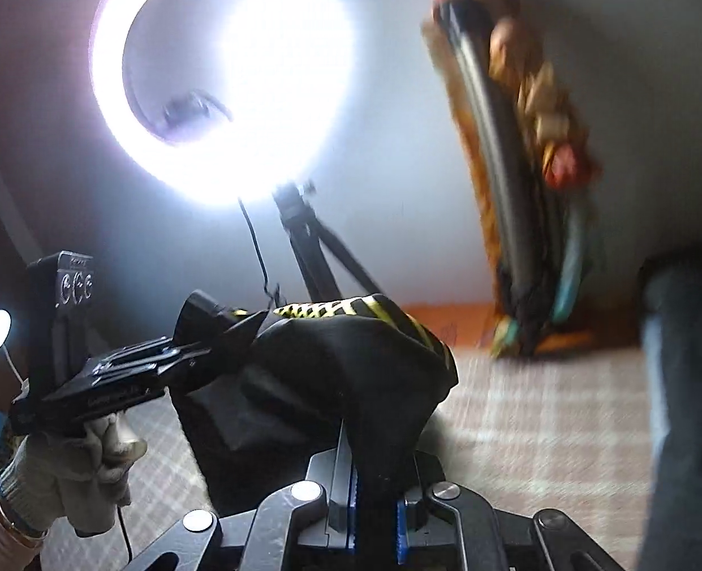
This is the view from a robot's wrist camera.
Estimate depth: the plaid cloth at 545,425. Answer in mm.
233

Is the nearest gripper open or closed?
It is closed, with dark material pinched between its jaws.

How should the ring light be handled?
Move it gently by its stand, taking care not to tug the cable or tip it over.

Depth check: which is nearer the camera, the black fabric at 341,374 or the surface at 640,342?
black fabric at 341,374

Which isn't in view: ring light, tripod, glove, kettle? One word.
Kettle

